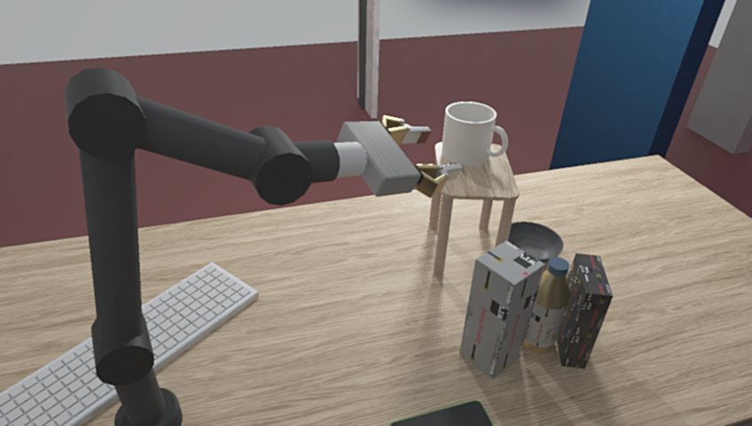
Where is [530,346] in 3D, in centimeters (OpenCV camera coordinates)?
(25.2, 21.7, 86.6)

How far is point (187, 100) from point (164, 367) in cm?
346.9

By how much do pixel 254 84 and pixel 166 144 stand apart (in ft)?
12.855

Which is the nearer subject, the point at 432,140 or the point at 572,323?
the point at 572,323

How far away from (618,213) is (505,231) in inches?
16.23

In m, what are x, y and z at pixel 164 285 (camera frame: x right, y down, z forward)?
(-0.388, 0.133, 0.975)

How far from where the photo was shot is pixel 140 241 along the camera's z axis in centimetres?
107.7

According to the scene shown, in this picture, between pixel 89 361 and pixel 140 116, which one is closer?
pixel 140 116

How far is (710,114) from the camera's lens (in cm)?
358.3

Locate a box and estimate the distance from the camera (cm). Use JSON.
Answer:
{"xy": [583, 311], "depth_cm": 77.4}

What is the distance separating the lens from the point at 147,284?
97.6 centimetres

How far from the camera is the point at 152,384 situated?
0.682 meters

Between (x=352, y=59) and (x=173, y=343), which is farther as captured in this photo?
(x=352, y=59)

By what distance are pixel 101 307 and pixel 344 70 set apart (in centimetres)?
416.6

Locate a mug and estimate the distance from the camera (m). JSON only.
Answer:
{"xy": [470, 136], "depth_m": 0.944}

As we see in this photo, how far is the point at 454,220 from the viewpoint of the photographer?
116.5cm

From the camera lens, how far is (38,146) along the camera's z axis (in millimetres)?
3316

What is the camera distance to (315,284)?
3.239 ft

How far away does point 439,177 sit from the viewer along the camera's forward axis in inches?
26.11
